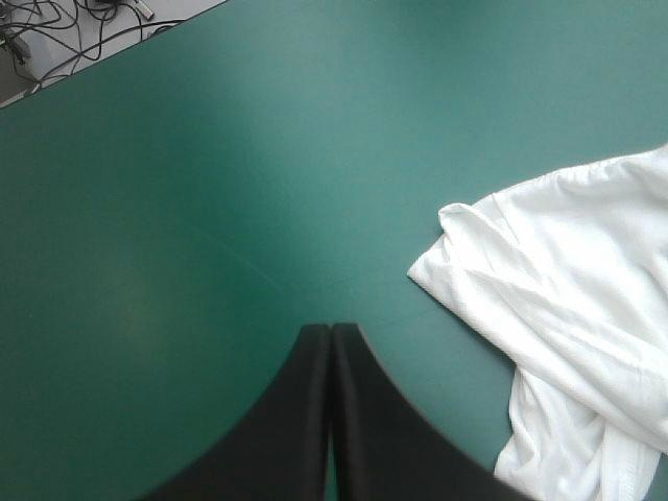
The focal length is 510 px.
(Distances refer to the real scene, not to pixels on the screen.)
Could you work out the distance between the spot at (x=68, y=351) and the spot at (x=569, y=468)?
Approximately 36.4 cm.

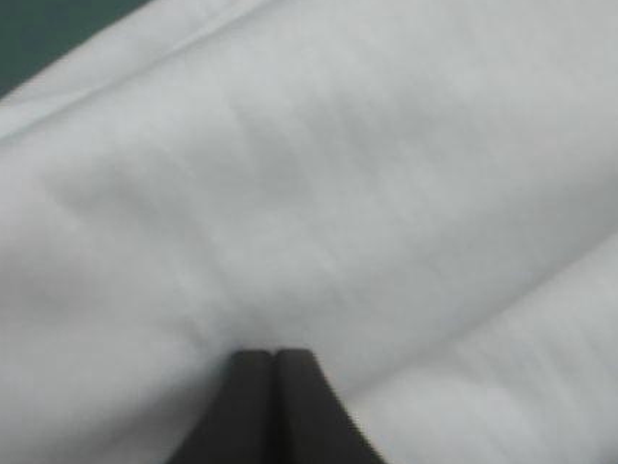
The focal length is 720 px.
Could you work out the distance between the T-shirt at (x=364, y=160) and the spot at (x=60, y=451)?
Approximately 6.6 cm.

